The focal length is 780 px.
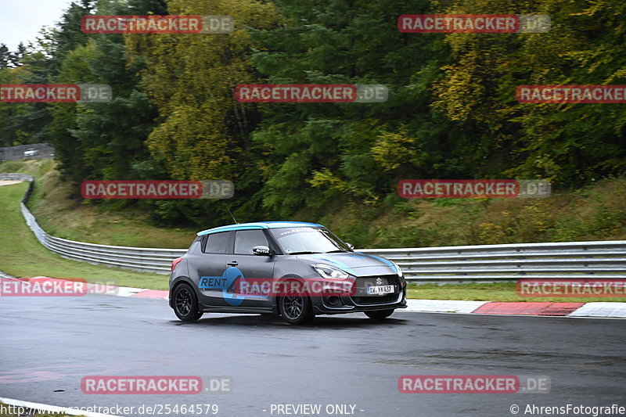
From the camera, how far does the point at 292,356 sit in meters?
9.82

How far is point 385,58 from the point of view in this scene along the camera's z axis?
1318 inches

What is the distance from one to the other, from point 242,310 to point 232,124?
29680 mm

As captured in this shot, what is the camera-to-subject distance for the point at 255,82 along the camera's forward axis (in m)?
40.6

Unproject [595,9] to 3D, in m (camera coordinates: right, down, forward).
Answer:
(8.22, -5.78, 22.77)

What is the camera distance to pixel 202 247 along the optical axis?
14555mm

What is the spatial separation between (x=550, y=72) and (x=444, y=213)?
581 centimetres

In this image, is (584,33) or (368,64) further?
(368,64)

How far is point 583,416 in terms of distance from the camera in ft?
19.6

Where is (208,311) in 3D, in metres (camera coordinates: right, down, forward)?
(-1.89, 1.87, 14.20)

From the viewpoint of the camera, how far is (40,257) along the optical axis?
135 feet

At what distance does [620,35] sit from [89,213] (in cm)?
4022

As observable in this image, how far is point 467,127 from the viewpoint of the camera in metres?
31.1

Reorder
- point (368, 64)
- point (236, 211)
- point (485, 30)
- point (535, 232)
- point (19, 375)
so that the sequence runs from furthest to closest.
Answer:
point (236, 211) → point (368, 64) → point (485, 30) → point (535, 232) → point (19, 375)

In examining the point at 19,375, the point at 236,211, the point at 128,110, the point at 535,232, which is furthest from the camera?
the point at 128,110

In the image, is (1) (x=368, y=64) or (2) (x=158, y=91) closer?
(1) (x=368, y=64)

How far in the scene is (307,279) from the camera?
1240 cm

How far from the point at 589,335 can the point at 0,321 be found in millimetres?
10739

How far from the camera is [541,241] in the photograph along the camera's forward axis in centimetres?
2181

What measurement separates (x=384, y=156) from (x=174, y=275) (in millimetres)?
18036

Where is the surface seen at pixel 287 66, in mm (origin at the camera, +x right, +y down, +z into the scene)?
(-1199, -6715, 36938)

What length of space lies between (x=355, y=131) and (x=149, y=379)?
25.3 metres

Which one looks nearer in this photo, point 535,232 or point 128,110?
point 535,232
